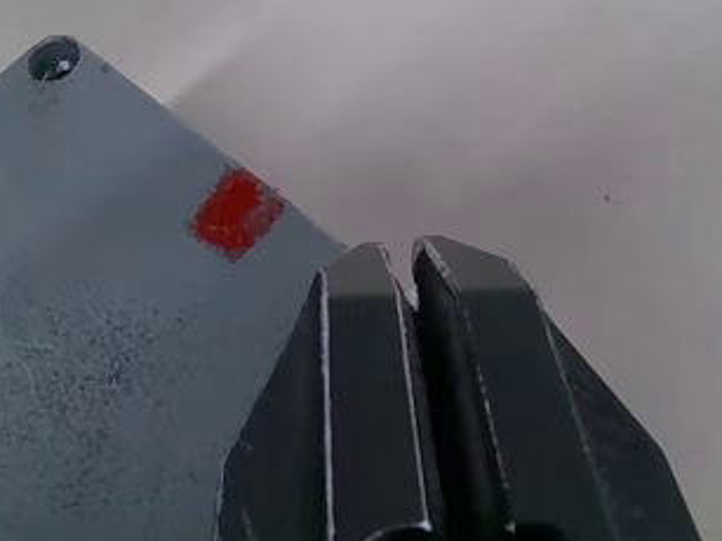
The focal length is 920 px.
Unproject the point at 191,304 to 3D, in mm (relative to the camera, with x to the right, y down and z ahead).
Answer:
(-22, 4, 115)

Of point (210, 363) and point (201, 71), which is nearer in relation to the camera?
point (210, 363)

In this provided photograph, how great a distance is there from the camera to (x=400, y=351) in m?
0.073

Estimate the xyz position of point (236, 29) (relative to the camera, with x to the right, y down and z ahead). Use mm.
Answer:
(-28, -53, 200)

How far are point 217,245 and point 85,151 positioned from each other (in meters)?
0.025

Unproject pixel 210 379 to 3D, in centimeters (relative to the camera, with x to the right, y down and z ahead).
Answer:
(-1.8, 1.3, 11.0)

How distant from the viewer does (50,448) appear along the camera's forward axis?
0.359ft

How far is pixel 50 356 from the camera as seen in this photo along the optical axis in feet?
0.373

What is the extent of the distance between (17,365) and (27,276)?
0.040 ft

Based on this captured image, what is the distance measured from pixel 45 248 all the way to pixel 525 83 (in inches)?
4.19

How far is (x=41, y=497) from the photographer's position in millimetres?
108

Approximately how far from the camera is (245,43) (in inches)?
7.81

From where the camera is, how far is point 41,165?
126 millimetres

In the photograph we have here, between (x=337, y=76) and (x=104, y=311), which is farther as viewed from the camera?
(x=337, y=76)

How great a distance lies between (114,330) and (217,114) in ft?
0.277

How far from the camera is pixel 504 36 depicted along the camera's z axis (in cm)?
19.4

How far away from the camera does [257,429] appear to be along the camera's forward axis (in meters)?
0.070

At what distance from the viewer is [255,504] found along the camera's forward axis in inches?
2.52

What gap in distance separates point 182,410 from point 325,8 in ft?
0.393

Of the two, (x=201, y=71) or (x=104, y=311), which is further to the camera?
(x=201, y=71)

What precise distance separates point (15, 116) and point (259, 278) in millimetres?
46
